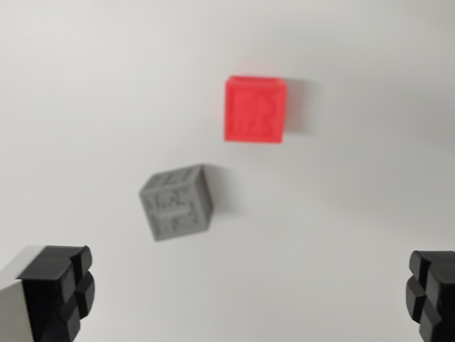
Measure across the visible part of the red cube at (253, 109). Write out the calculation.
Real size ≈ 5.4 cm
Edge pixels: (225, 108), (284, 111)
Apparent size = √((284 - 225)² + (111 - 108)²) = 59 px
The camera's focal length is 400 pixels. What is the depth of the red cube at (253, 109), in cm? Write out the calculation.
Distance from the camera = focal length × real size / apparent size = 400 × 5.4 / 59 = 36.6 cm
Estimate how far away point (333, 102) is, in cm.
40.5
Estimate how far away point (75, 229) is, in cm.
44.8
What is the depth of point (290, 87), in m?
0.401
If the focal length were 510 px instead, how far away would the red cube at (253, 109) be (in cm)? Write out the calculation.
Distance from the camera = focal length × real size / apparent size = 510 × 5.4 / 59 = 46.7 cm
